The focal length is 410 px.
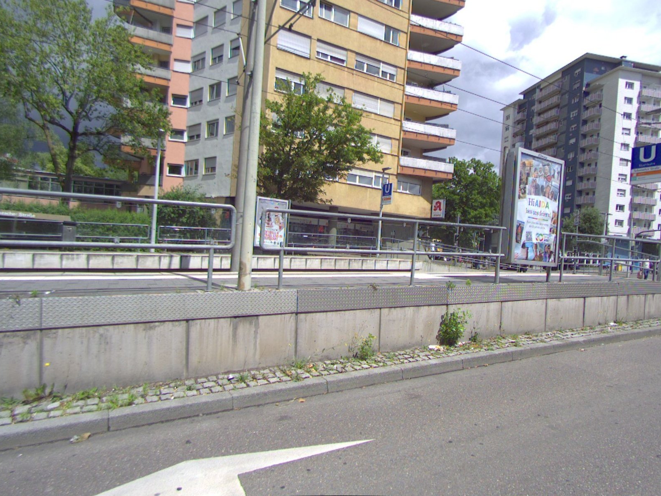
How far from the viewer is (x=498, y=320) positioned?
21.2ft

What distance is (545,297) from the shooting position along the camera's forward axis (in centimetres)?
713

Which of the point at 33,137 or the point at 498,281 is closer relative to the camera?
the point at 498,281

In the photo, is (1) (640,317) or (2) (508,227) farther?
(1) (640,317)

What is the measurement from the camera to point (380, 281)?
5844 millimetres

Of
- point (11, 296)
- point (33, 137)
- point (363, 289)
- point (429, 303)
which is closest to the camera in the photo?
point (11, 296)

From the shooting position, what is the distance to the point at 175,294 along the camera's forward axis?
4.07m

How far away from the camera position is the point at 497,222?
672 cm

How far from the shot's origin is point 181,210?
77.4 feet

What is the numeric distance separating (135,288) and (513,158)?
593 centimetres

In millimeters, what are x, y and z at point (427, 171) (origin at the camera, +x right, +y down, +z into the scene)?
(8008, -6061, 33220)

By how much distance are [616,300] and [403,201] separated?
83.2 ft

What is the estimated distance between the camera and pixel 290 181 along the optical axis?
2436cm

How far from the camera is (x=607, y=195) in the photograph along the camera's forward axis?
7470cm

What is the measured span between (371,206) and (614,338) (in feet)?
83.1

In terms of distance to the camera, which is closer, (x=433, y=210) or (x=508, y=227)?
(x=508, y=227)

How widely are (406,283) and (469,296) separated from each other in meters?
1.24

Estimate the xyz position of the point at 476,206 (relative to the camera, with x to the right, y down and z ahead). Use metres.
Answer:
(14.70, -4.06, 40.59)

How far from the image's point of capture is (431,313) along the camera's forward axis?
19.1 ft

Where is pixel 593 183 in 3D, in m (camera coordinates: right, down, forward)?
(51.27, -12.06, 77.78)

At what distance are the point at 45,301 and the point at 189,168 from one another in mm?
33381

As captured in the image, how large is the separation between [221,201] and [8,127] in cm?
3247

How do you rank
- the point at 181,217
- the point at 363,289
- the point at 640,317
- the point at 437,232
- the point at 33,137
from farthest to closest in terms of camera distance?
1. the point at 437,232
2. the point at 33,137
3. the point at 181,217
4. the point at 640,317
5. the point at 363,289
